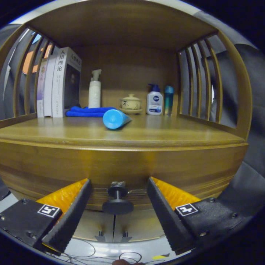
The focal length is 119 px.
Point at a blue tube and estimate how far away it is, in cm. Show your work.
Location: (116, 119)
Opposite edges: (105, 126), (123, 112)
Apparent size = √((123 - 105)² + (126 - 112)²) = 23 px
True size ≈ 3.4 cm
Depth = focal length · true size / apparent size = 119 · 3.4 / 23 = 17.6 cm
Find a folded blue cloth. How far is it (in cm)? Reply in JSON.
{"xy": [88, 111], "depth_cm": 33.1}
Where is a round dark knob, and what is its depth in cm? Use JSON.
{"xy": [117, 200], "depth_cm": 10.3}
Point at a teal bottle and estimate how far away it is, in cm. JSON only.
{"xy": [168, 99], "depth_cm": 43.8}
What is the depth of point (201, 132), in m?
0.18
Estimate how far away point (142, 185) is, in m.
0.14
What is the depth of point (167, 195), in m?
0.10
